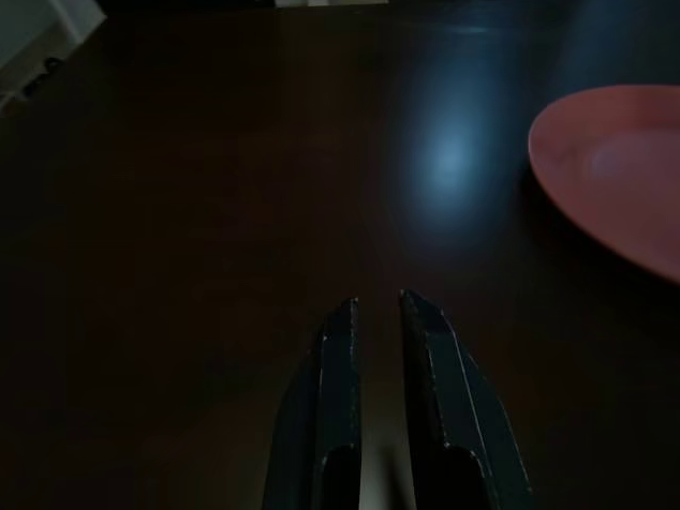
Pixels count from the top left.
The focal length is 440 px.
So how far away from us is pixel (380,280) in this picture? 20.6 centimetres
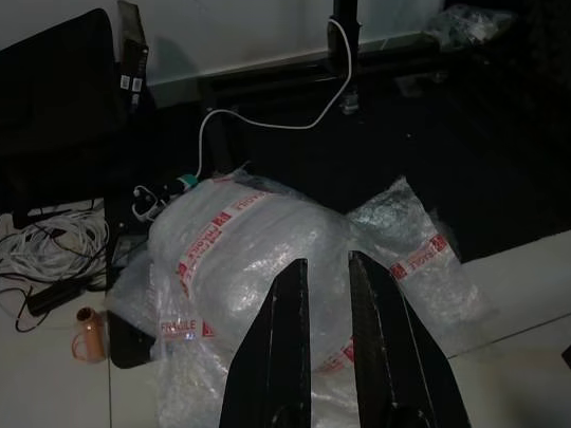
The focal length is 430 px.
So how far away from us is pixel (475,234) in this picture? 91.8 centimetres
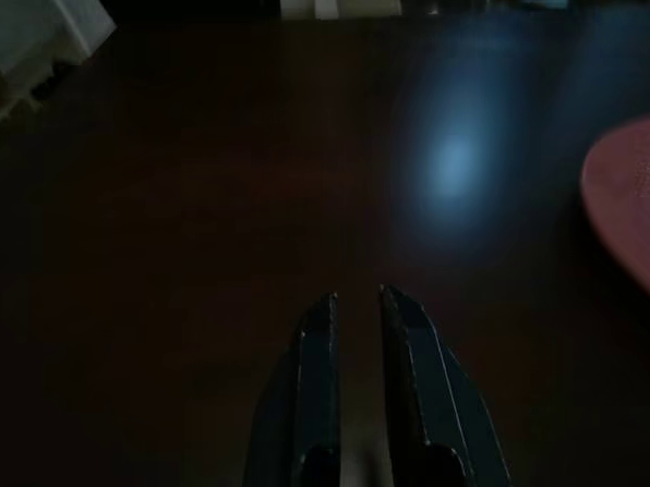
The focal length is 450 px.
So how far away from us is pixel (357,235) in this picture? 23.7 centimetres
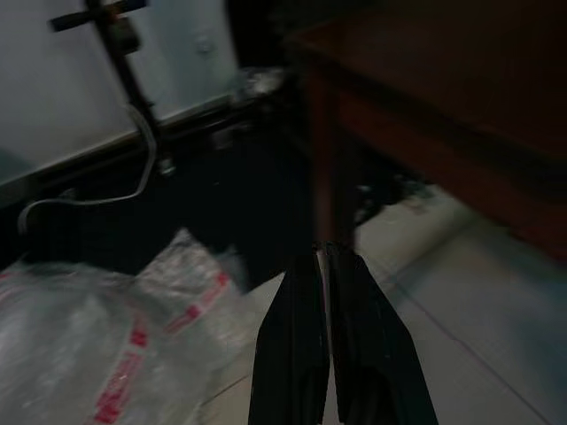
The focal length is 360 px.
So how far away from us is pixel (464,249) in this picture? 87.3 centimetres
